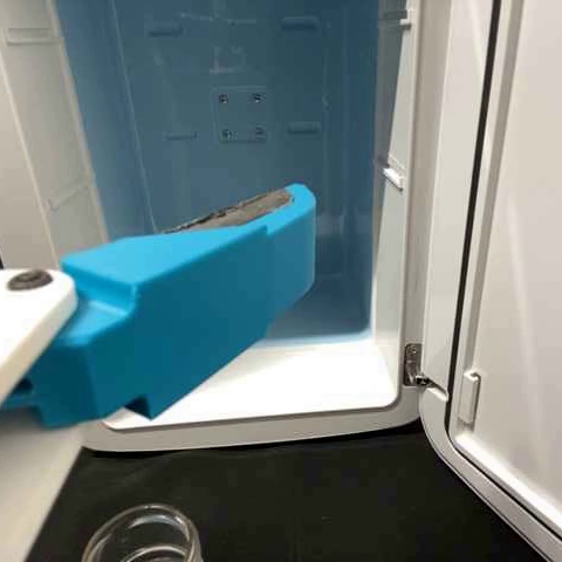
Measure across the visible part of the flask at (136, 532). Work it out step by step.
Actual size ≈ 5.6 cm
Endpoints: (95, 532), (197, 532)
Apparent size = 197 - 95 = 102 px
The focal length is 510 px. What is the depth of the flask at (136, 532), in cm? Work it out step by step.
Depth = focal length × actual size / apparent size = 510 × 5.6 / 102 = 28.0 cm
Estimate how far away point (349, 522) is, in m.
0.307
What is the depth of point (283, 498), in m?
0.324
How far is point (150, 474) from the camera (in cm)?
34.5
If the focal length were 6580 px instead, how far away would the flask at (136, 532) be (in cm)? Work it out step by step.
Depth = focal length × actual size / apparent size = 6580 × 5.6 / 102 = 361.3 cm
